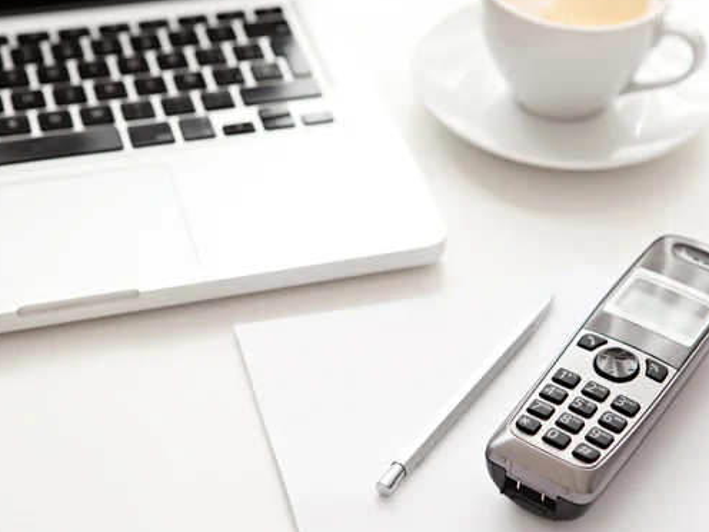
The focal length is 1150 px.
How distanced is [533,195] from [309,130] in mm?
123

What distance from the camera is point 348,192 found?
574mm

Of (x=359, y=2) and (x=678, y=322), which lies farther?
(x=359, y=2)

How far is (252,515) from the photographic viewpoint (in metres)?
0.45

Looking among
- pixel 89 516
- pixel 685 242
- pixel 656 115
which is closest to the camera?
pixel 89 516

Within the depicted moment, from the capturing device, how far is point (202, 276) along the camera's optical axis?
20.6 inches

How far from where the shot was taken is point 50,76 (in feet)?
2.03

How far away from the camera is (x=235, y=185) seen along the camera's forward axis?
0.57 metres

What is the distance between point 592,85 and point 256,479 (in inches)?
10.9

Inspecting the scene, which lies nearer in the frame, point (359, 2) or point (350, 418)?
point (350, 418)

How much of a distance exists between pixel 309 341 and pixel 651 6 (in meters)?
0.26

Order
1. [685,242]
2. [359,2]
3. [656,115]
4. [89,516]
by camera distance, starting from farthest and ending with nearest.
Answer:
[359,2], [656,115], [685,242], [89,516]

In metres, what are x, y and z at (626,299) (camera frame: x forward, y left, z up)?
(0.50, -0.12, -0.01)

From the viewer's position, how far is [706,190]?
0.62 meters

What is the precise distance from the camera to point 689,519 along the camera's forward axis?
0.45m

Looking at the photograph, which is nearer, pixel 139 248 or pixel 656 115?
pixel 139 248

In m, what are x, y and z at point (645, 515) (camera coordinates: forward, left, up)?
(0.45, -0.11, -0.10)

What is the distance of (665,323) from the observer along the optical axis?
49 cm

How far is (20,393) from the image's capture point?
49cm

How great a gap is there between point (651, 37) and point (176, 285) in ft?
0.89

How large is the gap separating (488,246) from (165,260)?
6.4 inches

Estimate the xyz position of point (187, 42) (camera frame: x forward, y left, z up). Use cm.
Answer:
(65, 9, 13)

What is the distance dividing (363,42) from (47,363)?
1.05ft
